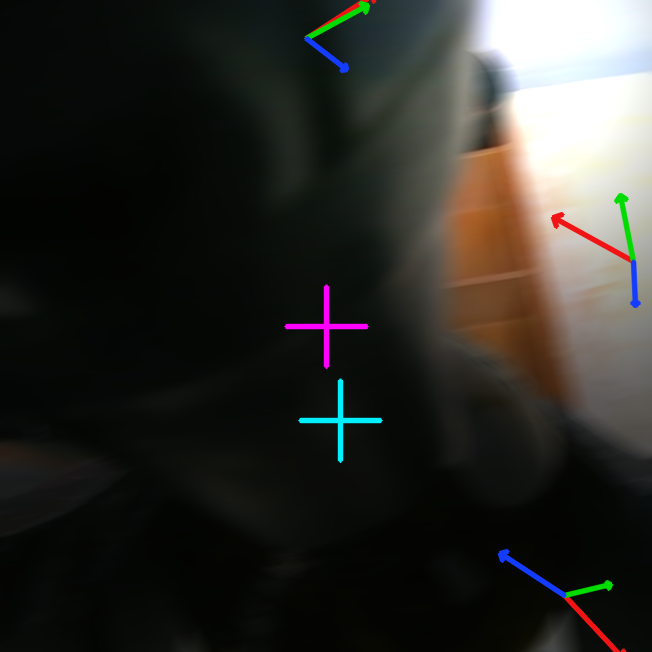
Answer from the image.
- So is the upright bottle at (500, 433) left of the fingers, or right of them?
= right
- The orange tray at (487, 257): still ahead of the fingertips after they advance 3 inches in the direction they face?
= Yes
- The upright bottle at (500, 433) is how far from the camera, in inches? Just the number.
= 3.9
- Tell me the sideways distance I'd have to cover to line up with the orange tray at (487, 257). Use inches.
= right 2.3
